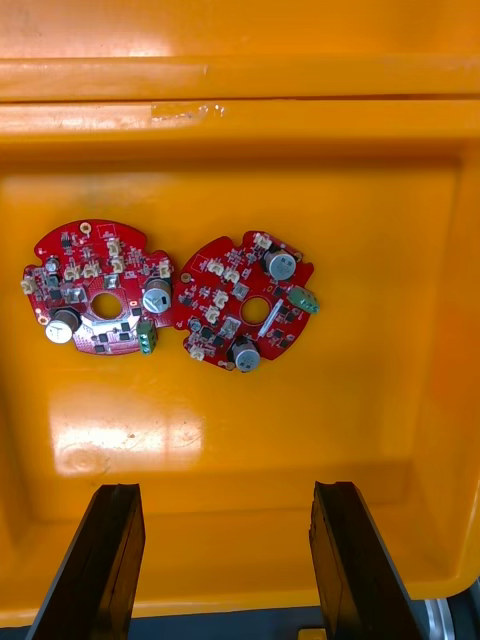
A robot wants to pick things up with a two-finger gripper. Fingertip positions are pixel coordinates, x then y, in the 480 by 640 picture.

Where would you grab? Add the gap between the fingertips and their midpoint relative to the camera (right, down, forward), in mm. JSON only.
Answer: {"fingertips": [[169, 230], [170, 365]], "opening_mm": 89, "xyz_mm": [-38, -5, 247]}

